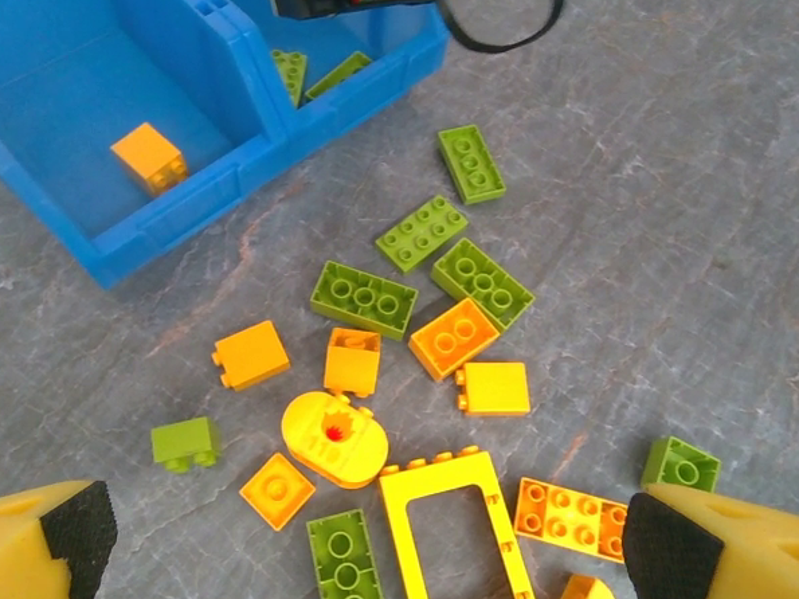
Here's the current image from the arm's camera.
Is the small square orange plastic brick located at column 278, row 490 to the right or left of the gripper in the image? Left
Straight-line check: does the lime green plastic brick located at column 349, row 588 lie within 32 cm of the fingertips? Yes
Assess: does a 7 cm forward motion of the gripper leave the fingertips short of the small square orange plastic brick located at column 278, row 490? Yes
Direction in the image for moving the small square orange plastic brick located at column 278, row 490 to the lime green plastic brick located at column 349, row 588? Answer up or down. Down
